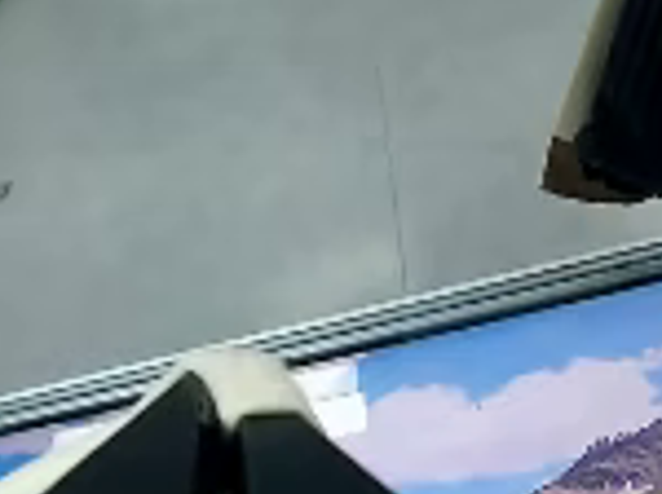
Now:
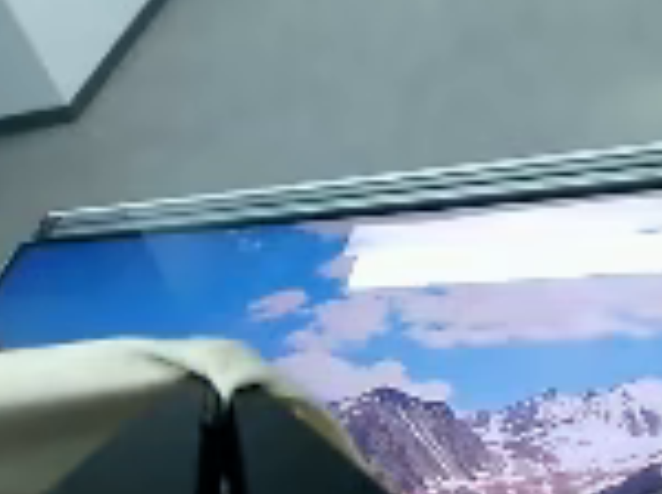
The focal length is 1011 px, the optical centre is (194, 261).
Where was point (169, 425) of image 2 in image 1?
on the gripper
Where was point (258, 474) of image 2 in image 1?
on the gripper
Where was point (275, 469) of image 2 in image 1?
on the gripper
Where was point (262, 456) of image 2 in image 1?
on the gripper
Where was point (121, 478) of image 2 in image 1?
on the gripper
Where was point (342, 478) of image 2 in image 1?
on the gripper
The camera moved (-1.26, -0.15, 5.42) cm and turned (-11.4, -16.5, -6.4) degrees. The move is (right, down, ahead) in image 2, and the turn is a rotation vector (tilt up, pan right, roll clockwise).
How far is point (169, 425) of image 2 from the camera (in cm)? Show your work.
Same point in image 1: it moves with the camera, so can't triangulate
Depth ≈ 13.4 cm
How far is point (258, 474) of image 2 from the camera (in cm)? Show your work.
Same point in image 1: it moves with the camera, so can't triangulate
Depth ≈ 12.1 cm
